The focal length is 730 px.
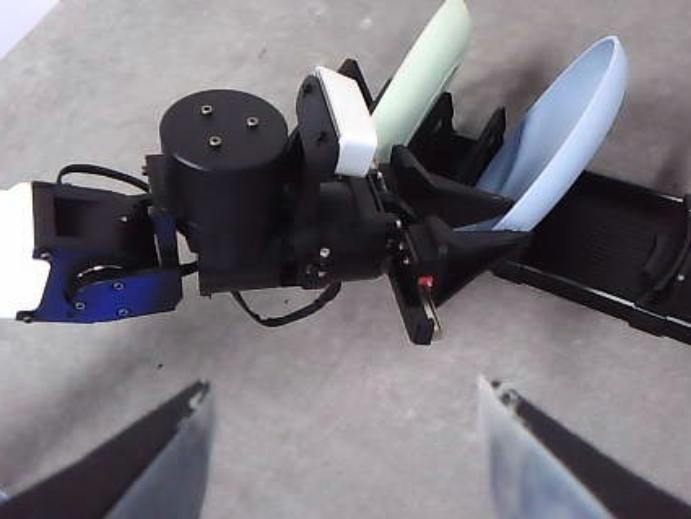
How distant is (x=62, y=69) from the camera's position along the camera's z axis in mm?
879

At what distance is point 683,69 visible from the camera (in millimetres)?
663

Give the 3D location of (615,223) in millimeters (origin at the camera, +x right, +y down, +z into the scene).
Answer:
(219, -29, 591)

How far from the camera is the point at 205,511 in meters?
0.56

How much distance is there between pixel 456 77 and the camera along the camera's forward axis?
72.7 centimetres

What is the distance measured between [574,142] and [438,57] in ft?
0.38

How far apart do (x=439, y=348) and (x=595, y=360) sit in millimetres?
117

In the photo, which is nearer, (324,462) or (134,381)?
(324,462)

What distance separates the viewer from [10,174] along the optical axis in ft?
2.63

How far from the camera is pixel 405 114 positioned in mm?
502

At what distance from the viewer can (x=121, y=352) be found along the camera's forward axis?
65.0 centimetres

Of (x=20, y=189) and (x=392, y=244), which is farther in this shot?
(x=392, y=244)

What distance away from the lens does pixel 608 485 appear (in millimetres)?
93

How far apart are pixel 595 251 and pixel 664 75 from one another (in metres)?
0.20

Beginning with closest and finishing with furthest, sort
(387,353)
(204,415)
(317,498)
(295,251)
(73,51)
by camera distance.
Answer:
1. (204,415)
2. (295,251)
3. (317,498)
4. (387,353)
5. (73,51)

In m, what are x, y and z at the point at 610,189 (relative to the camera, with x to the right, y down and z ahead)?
(0.218, -0.058, 0.599)

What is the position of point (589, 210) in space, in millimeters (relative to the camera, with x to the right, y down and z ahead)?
(201, -40, 602)

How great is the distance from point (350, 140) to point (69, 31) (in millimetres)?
679

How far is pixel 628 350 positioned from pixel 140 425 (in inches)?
19.68

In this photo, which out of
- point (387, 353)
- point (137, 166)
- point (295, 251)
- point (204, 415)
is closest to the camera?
point (204, 415)

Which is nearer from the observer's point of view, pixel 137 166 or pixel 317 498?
pixel 317 498

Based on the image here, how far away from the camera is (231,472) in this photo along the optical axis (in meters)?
0.57

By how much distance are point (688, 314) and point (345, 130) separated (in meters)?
0.31
